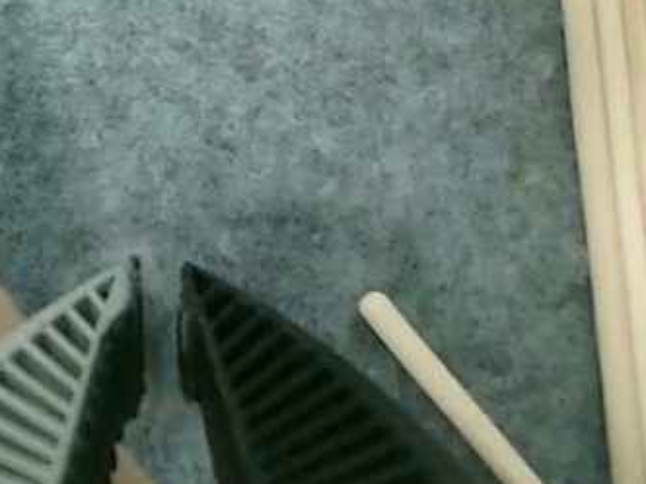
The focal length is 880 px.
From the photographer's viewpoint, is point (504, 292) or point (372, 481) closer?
point (372, 481)

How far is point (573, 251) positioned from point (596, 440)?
0.116 ft

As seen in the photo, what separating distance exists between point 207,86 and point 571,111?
7.1 centimetres

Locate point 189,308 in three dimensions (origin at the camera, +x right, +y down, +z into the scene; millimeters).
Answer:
(-19, 10, 126)

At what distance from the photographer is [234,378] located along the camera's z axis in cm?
10.8

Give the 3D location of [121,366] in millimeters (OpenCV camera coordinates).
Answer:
(-27, 17, 116)

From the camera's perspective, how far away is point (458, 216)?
172mm

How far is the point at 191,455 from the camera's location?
0.536 feet

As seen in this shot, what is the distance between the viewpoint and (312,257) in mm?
167

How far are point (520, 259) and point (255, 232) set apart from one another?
2.01 inches

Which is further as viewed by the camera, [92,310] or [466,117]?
[466,117]

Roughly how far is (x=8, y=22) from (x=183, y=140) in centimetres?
4.0

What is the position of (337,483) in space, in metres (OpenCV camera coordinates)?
(0.001, 0.024, 0.089)

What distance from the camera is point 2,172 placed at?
158 mm

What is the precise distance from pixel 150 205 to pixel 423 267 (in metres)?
0.053

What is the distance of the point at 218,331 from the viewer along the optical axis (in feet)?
0.392

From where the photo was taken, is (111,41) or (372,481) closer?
(372,481)

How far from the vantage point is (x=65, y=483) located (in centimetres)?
8.7

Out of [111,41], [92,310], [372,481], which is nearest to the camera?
[372,481]

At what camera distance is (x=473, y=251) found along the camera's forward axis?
6.77 inches

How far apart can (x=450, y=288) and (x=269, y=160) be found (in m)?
0.042

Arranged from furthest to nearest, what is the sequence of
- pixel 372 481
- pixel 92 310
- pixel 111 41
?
pixel 111 41 > pixel 92 310 > pixel 372 481

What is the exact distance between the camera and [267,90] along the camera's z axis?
16.6cm
